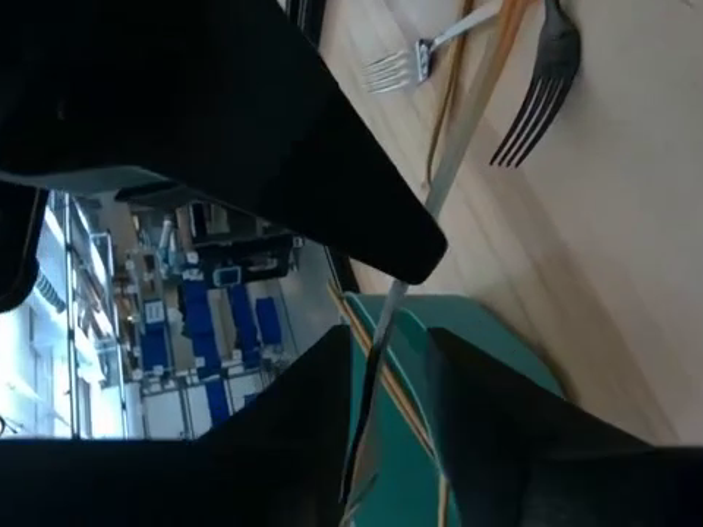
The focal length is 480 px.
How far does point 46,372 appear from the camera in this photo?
12.528 ft

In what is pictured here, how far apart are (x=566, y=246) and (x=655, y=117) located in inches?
2.71

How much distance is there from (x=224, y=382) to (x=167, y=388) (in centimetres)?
49.7

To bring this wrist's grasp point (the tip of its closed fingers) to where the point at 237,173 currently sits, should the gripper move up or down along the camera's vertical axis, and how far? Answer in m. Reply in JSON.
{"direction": "up", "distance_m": 0.037}

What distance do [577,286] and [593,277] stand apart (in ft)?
0.04

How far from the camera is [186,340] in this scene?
426.0 centimetres

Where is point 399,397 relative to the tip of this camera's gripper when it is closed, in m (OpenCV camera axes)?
(0.019, 0.063, 0.185)

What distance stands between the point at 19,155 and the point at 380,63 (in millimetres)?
339

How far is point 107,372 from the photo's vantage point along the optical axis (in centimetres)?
409.4

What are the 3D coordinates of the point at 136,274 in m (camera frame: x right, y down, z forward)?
(-1.926, 0.099, 4.251)

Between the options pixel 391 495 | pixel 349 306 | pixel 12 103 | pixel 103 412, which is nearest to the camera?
pixel 12 103

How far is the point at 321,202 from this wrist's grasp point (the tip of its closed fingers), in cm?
4.1

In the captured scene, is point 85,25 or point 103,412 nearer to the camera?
point 85,25

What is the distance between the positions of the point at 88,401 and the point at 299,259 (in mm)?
2157

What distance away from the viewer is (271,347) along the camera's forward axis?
14.685 ft

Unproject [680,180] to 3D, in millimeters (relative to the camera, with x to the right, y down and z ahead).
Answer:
(117, -29, 167)

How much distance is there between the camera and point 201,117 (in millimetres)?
84

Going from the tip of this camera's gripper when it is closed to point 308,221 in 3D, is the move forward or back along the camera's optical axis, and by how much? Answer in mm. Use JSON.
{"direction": "back", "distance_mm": 20}

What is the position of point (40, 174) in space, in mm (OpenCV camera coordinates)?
(-53, -15, 81)

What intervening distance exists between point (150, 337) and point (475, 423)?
4.55 m

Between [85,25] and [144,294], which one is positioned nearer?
[85,25]

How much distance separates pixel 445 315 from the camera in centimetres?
26.6

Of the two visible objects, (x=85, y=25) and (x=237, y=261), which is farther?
(x=237, y=261)

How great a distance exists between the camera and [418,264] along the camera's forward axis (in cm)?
9.4

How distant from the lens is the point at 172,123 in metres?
0.08

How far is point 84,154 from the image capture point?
8.2 centimetres

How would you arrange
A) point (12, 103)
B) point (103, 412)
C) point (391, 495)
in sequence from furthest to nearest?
point (103, 412) > point (391, 495) > point (12, 103)
